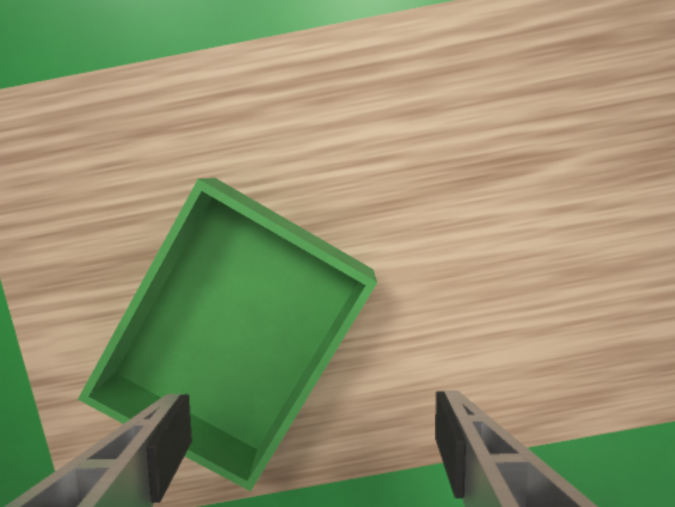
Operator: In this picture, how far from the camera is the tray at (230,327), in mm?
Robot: The tray at (230,327) sits about 263 millimeters away.
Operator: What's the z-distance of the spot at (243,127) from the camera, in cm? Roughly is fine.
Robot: Maybe 25 centimeters.
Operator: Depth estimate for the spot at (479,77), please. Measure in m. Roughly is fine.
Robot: Close to 0.24 meters.
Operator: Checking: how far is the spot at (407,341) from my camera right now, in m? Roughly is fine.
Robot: The spot at (407,341) sits about 0.27 meters away.
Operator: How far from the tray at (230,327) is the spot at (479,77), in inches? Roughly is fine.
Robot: Best guess: 7 inches.
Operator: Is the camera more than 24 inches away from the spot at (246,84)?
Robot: nope
